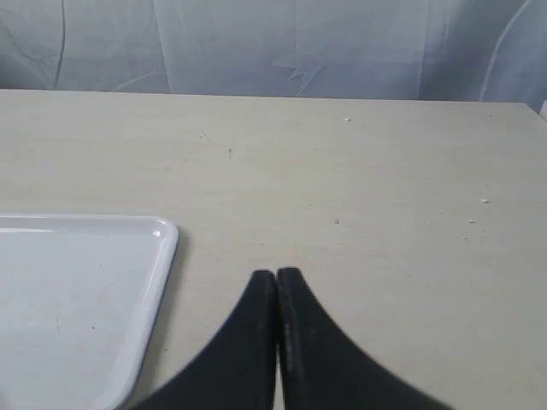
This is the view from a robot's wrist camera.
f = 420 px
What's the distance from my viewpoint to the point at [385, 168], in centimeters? 48.6 centimeters
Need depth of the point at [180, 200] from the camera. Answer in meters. 0.440 meters
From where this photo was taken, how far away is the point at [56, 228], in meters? 0.396 meters
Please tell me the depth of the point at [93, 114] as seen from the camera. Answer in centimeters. 62.8 centimeters
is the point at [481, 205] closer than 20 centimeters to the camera Nope
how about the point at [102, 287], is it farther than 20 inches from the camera Nope
